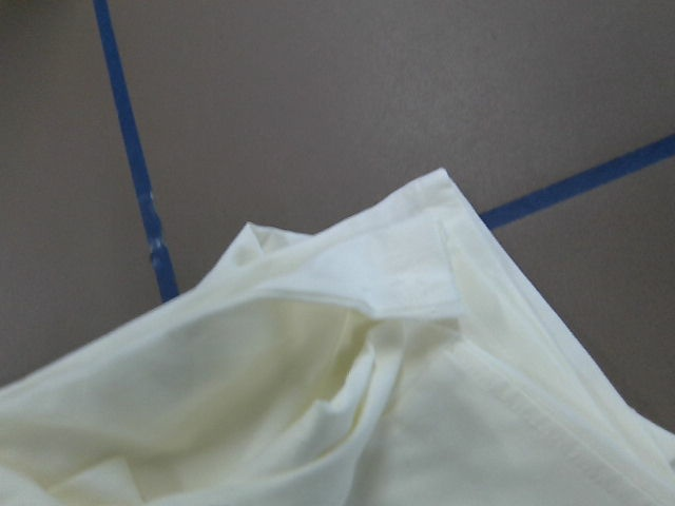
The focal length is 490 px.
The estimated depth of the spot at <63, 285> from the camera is 27.1 centimetres.
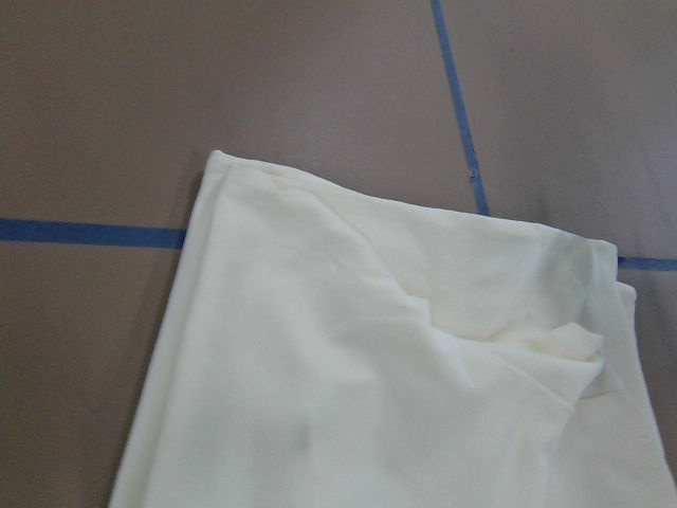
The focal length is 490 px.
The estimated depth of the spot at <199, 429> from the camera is 20.5 centimetres.
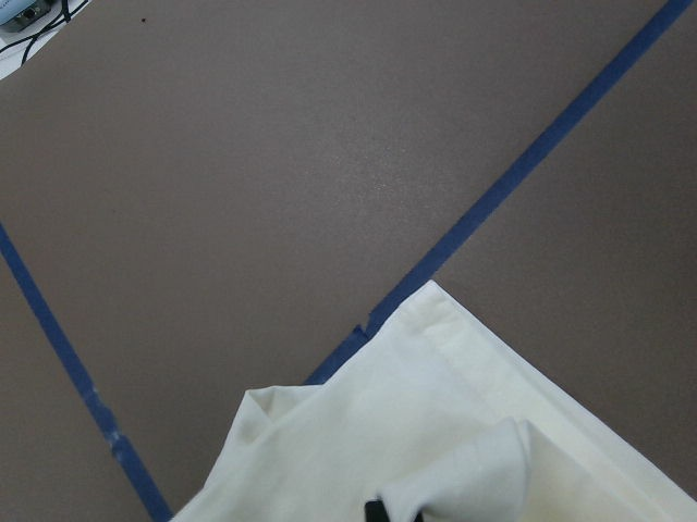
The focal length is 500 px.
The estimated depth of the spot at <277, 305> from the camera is 26.6 centimetres.
